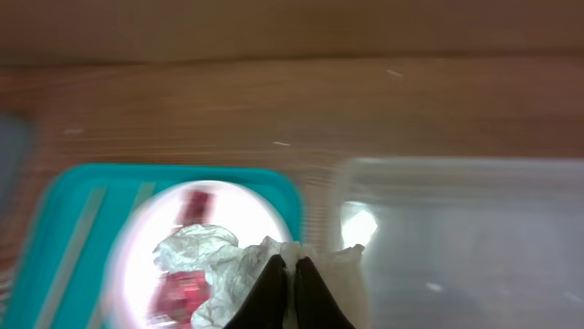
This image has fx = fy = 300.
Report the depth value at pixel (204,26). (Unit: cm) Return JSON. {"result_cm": 34.2}
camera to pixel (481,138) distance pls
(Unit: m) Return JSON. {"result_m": 0.325}
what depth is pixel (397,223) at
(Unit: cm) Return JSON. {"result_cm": 30.3}
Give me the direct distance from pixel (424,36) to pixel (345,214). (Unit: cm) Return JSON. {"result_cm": 22.6}
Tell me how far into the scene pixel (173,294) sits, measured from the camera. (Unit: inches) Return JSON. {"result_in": 11.5}
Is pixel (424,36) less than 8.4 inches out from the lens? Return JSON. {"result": false}
